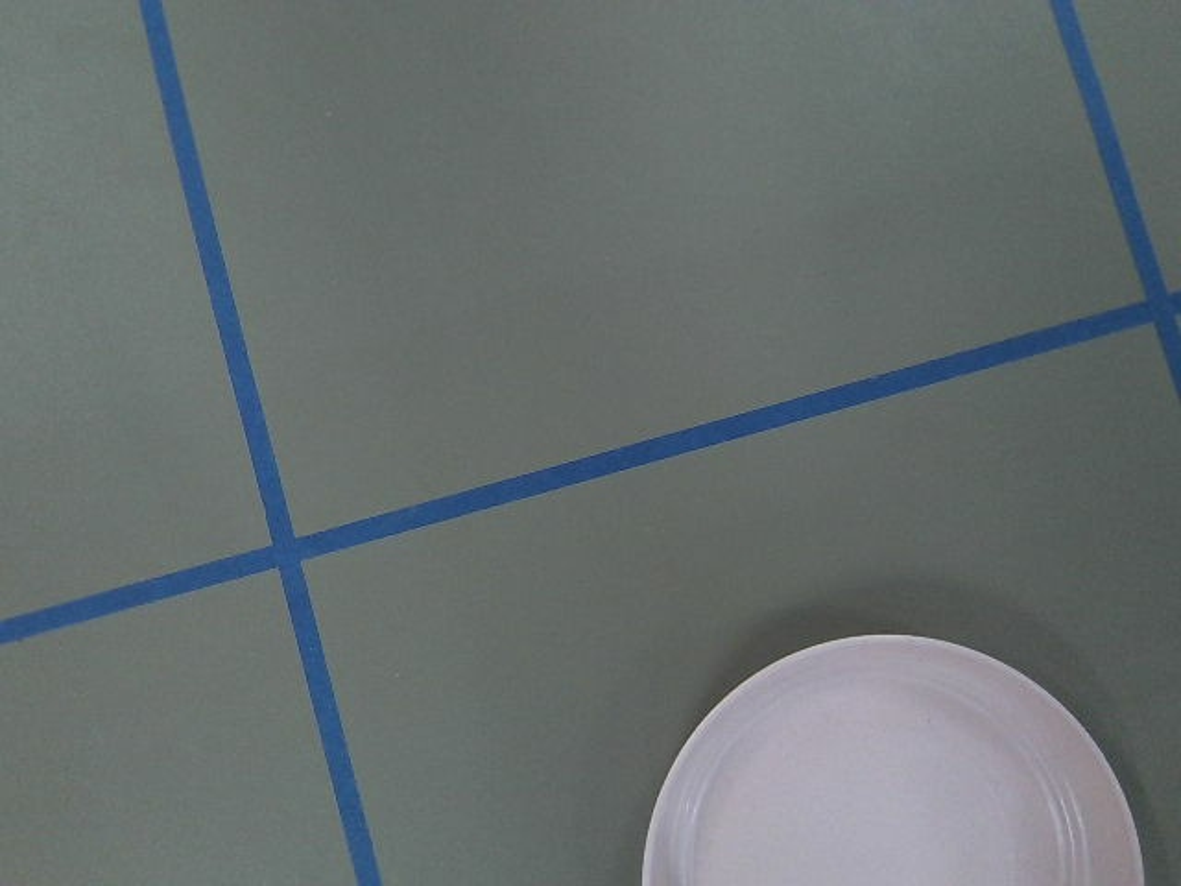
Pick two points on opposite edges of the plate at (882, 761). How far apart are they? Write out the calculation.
Physical span ~ 17.2 cm
Edge pixels: (676, 760), (1106, 760)
Apparent span = 1106 - 676 = 430 px
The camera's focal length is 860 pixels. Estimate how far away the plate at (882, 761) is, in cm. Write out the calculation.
Depth = focal length * physical span / apparent span = 860 * 17.2 / 430 = 34.4 cm
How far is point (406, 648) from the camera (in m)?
0.372
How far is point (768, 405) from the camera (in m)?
0.377
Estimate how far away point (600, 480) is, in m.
0.375
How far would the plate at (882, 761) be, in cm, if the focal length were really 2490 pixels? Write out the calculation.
Depth = focal length * physical span / apparent span = 2490 * 17.2 / 430 = 99.6 cm
